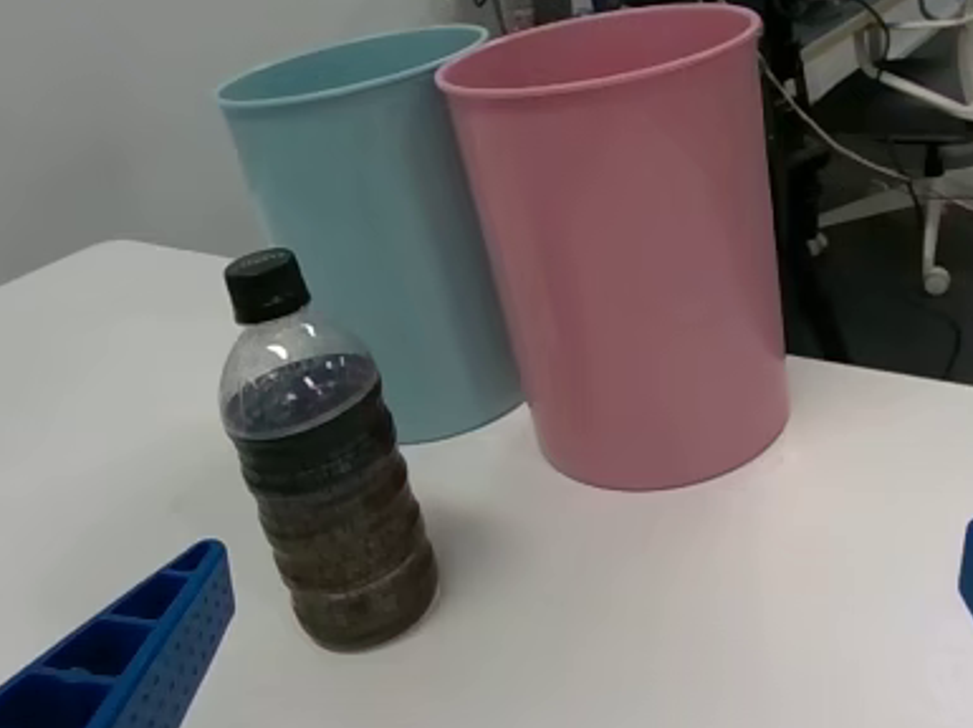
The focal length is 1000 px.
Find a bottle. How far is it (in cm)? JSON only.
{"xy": [309, 418], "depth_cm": 40.3}
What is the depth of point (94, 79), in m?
1.593
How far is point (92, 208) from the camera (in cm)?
162.2
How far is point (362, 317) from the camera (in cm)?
56.9
